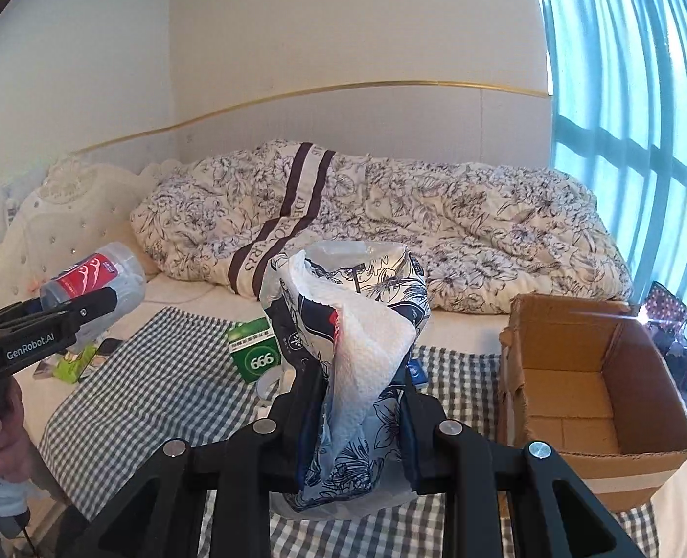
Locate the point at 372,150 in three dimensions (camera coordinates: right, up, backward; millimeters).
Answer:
(125, 585, -1283)

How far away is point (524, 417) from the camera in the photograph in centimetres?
22.3

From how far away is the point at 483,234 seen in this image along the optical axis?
2.359 feet

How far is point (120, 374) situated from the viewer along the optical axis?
20.27 inches

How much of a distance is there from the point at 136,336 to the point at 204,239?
0.423 m

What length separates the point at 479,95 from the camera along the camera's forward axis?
1.020 meters

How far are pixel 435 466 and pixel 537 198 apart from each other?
867mm

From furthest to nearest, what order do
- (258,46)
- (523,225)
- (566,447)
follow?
(258,46)
(523,225)
(566,447)

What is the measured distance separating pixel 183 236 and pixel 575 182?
1317mm

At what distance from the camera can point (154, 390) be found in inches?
19.09

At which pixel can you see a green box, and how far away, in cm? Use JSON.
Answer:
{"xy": [255, 354], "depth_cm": 48.7}

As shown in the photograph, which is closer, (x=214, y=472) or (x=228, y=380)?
(x=214, y=472)

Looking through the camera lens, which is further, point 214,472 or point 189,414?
point 189,414

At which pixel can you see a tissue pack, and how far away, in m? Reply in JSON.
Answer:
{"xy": [357, 354], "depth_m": 0.087}

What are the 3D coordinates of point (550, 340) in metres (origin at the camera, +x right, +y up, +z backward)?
(0.331, -0.095, -0.396)

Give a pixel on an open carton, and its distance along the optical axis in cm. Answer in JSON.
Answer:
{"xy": [591, 394], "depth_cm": 34.8}

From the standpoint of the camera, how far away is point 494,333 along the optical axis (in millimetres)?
546

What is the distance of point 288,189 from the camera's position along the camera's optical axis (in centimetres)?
98.6

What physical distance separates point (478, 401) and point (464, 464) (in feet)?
1.377

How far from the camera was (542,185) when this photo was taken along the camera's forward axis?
2.336 feet
